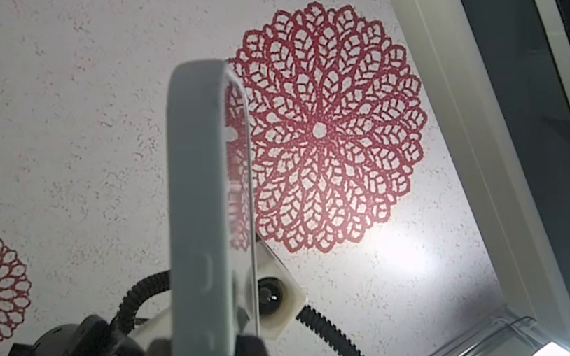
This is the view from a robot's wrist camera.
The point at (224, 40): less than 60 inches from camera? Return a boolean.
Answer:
true
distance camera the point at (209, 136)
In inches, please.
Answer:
3.2 inches
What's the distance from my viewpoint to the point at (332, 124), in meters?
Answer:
0.789 meters
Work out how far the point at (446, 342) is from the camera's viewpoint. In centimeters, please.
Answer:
96.2 centimeters
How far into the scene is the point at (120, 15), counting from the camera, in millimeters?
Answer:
634 millimeters
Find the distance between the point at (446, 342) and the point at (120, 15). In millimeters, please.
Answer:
782 millimeters
